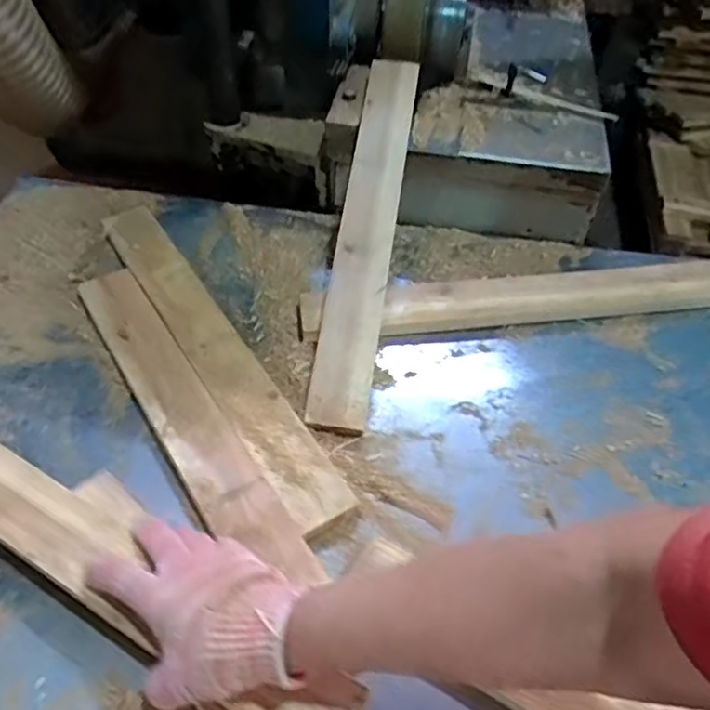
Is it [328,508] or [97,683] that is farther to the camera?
[328,508]

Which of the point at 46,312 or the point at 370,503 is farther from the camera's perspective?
the point at 46,312

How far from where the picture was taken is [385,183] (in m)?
0.797

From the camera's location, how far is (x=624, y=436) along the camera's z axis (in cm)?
66.9

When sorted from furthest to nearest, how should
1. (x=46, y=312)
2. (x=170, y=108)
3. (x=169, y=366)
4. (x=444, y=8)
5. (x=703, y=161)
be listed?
(x=703, y=161) → (x=170, y=108) → (x=444, y=8) → (x=46, y=312) → (x=169, y=366)

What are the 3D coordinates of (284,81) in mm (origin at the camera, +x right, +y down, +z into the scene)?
(-118, -461, 1114)

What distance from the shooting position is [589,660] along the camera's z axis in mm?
338

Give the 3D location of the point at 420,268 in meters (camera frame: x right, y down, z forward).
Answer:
(0.083, -0.110, 0.836)

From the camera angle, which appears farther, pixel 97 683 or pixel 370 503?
pixel 370 503

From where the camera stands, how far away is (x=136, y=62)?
120.8 cm

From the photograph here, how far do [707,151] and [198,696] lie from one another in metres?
2.186

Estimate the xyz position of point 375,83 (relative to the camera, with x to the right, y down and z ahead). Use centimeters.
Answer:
(2.7, -34.5, 83.9)

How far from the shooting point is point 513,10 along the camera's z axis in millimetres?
1170

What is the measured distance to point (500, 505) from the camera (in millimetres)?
604

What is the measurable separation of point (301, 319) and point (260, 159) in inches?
12.55

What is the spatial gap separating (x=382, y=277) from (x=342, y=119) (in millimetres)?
227

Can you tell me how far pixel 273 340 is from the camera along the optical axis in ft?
2.432

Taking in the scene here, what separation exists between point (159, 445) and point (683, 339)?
591 millimetres

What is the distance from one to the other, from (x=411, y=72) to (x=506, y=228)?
0.787ft

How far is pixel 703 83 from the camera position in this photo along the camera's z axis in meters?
1.999

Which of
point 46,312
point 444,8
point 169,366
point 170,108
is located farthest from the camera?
point 170,108

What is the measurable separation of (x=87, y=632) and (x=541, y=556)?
357 mm

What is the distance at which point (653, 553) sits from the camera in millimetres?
308
